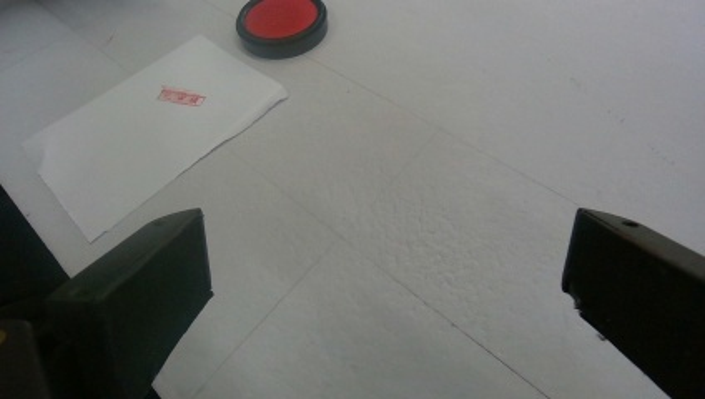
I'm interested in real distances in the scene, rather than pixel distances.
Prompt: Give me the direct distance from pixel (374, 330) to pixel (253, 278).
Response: around 6.5 centimetres

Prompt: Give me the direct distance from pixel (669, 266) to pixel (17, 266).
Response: around 27.6 centimetres

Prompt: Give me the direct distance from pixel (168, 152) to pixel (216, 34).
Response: around 11.7 centimetres

